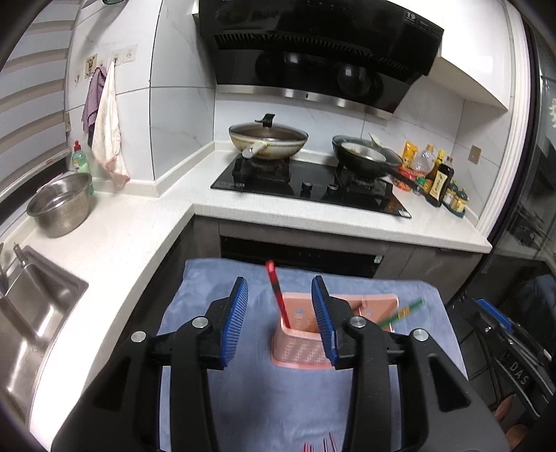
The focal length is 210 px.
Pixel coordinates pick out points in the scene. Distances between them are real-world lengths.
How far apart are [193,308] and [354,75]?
3.371ft

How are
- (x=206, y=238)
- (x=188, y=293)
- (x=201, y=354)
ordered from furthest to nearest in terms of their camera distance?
(x=206, y=238), (x=188, y=293), (x=201, y=354)

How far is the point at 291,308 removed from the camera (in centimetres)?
30.1

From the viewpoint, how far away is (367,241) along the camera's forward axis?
0.678m

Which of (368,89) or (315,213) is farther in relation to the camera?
(368,89)

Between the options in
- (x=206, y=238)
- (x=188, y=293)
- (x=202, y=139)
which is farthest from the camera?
(x=202, y=139)

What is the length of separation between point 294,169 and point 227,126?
45.3cm

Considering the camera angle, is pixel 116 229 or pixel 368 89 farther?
pixel 368 89

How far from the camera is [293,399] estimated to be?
26.9 centimetres

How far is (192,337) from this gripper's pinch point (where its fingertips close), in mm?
71

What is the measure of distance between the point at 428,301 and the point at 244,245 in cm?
61.2

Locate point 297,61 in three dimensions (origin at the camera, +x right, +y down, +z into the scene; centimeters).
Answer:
(8.1, -70.2, 71.2)

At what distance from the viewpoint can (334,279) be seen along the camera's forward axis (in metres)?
0.509

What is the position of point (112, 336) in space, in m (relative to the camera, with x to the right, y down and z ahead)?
(-0.298, 0.198, 0.257)

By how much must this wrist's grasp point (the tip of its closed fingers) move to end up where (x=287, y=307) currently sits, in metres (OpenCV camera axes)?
(0.014, 0.084, 0.167)

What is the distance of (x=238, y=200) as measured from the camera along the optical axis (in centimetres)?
66.4

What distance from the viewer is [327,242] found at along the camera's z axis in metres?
0.688

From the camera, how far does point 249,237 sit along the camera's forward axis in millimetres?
698

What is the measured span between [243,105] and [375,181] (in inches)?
29.55

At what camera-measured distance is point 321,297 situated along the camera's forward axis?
0.328 feet

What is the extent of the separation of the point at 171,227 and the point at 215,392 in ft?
1.332

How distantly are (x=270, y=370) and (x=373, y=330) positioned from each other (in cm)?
32.7

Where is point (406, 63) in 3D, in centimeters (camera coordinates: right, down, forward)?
(48.3, -61.1, 52.0)

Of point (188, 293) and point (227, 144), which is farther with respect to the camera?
point (227, 144)

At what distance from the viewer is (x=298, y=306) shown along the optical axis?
0.300m

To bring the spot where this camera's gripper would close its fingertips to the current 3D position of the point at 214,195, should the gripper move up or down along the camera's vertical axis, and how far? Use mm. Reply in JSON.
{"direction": "up", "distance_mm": 134}

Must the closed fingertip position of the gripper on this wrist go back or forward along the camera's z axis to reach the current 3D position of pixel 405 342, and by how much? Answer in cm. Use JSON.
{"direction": "back", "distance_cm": 6.5}
